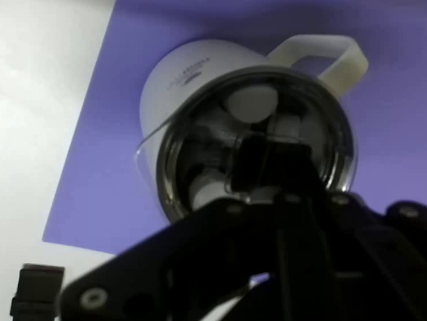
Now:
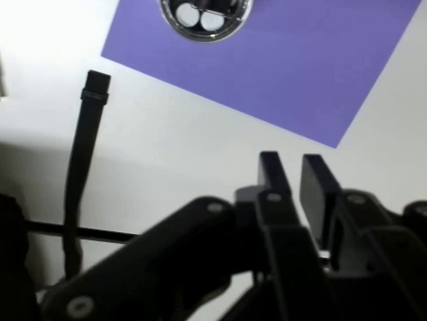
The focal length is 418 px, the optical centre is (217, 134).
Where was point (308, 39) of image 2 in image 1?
[391, 167]
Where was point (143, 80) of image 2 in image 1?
hidden
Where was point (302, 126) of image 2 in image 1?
hidden
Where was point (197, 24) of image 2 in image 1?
hidden
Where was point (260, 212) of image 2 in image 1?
on the gripper
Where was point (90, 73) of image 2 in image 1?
[25, 271]
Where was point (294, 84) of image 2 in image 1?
hidden
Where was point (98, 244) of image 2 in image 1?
out of view
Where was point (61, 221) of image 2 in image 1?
out of view
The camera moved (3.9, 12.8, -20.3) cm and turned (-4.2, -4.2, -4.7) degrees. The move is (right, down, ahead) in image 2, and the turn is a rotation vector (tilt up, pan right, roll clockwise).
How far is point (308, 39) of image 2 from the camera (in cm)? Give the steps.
Match in image 1: (391, 167)
Lens distortion: small
Corrected for the turn = (391, 167) rotated by (4.2, 4.2, 4.7) degrees = (425, 153)
Shift in x = 425 - 308 = 117 px
Pixels from centre = 425 - 217 = 208 px
Depth = (focal length * move right - pixels from centre * move ahead) / shift = (418 * 3.9 - 208 * (-20.3)) / 117 = (1630.2 - (-4222.4)) / 117 = 5852.6 / 117 = 50.0 cm
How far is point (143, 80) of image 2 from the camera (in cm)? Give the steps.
Match in image 1: hidden, so can't triangulate
Estimated depth ≈ 49.5 cm
